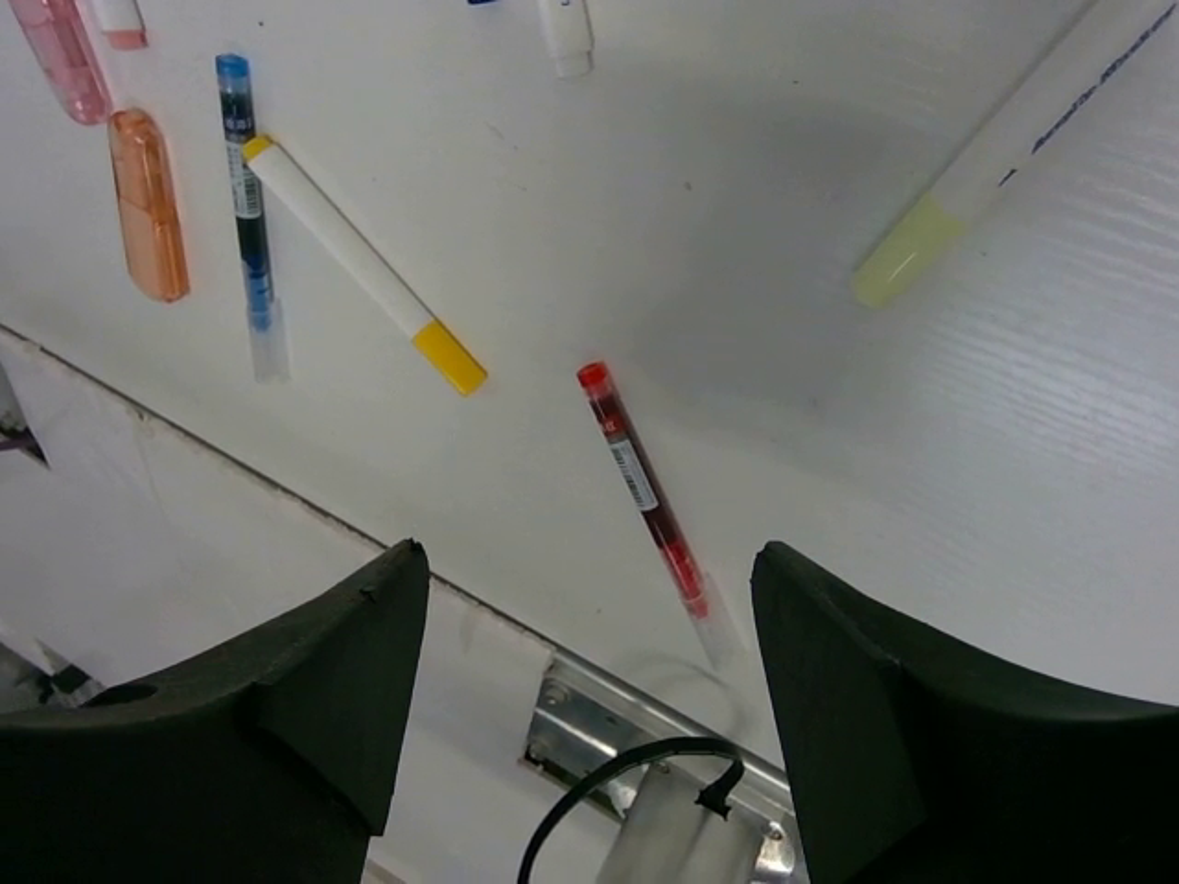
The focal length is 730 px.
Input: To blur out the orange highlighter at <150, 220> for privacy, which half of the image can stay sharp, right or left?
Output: Right.
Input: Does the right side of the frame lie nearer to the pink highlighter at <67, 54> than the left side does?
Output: No.
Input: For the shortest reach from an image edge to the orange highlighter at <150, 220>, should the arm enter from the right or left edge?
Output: Left.
